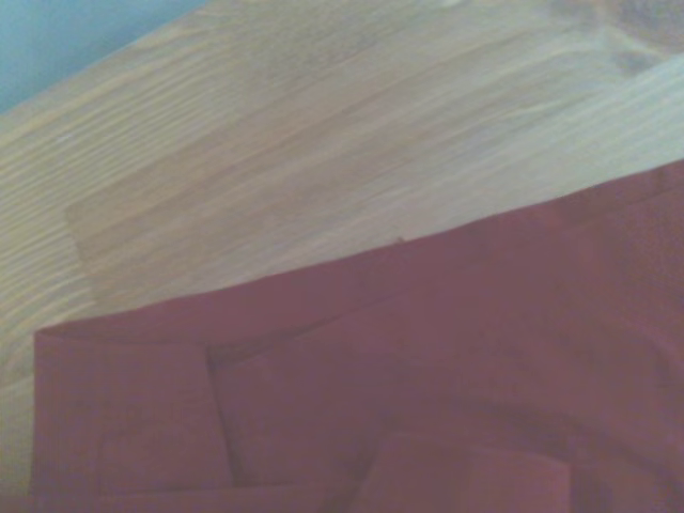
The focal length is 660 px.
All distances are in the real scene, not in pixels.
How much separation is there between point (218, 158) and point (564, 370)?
119 millimetres

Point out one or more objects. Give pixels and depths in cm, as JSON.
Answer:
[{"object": "shorts", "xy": [428, 362], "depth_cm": 18.0}]

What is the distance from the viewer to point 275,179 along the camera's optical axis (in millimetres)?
200

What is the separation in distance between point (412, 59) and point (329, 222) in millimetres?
56

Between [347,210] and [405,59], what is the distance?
0.165ft

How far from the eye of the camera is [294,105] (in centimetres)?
20.5

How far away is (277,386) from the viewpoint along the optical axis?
0.607 feet

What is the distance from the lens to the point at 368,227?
0.191m

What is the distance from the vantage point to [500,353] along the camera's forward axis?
0.584ft

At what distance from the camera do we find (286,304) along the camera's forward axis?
0.627 ft

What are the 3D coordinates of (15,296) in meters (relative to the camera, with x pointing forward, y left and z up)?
(0.210, 0.102, -0.012)

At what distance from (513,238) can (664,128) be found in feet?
0.163

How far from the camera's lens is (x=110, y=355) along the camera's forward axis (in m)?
0.197

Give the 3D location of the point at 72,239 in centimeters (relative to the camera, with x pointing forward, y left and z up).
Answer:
(21.0, 8.5, 0.6)

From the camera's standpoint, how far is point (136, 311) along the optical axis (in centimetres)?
19.9
